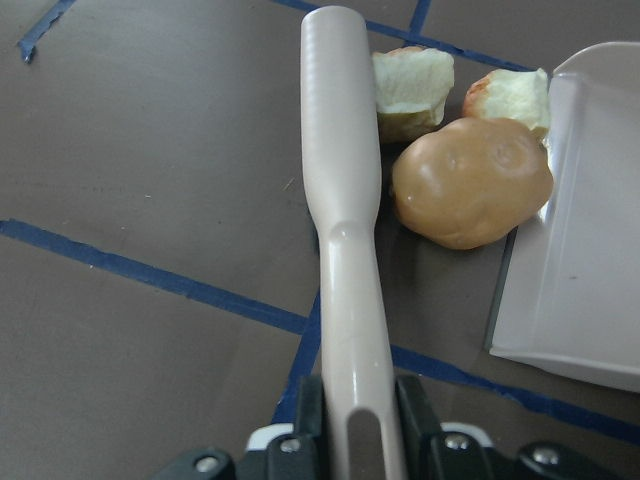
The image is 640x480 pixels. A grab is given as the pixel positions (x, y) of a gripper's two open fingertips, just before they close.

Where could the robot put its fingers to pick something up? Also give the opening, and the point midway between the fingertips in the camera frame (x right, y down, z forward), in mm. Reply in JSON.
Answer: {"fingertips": [[394, 149], [542, 230]], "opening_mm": 90, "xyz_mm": [79, -29, 254]}

